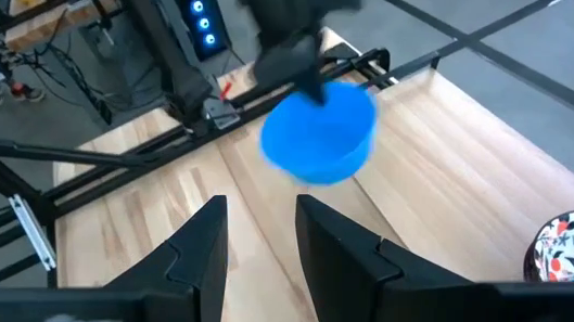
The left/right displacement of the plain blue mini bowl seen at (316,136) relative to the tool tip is 7.8 centimetres right.
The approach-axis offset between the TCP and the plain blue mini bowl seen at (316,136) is 27.9 centimetres.
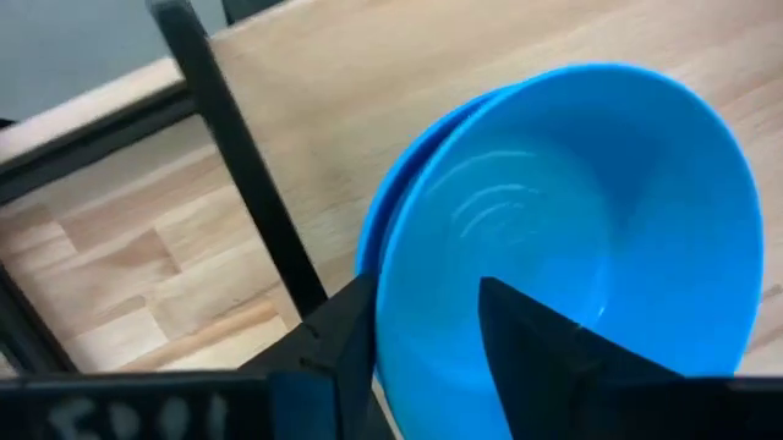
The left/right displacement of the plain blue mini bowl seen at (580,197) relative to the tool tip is 5.7 centimetres right.
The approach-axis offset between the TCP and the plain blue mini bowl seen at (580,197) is 4.1 centimetres.
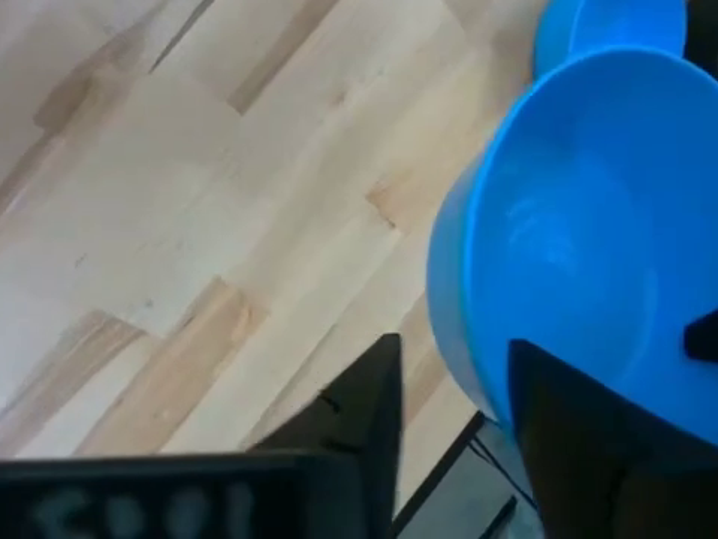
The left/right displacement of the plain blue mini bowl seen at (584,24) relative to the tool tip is 11.2 centimetres right.
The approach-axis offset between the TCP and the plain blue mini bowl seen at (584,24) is 30.0 centimetres.
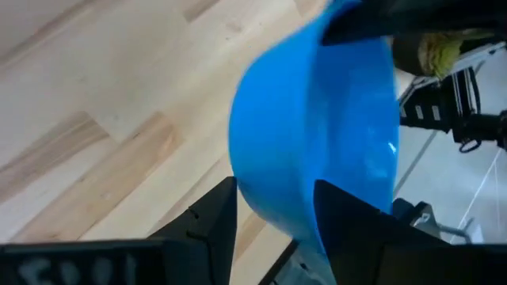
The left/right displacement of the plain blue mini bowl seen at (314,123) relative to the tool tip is 2.8 centimetres right.
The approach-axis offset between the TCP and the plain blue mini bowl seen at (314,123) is 6.6 centimetres.
